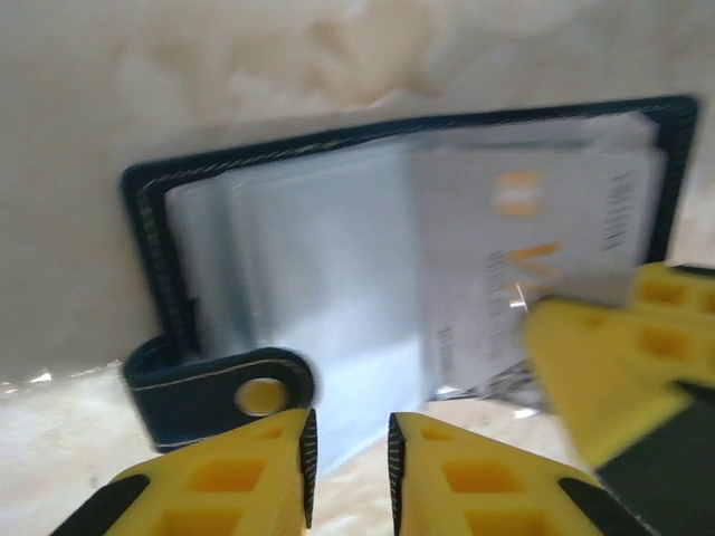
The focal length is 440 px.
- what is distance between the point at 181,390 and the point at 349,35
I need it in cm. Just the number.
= 9.2
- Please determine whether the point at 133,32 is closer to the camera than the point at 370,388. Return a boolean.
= true
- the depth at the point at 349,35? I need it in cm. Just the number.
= 10.9
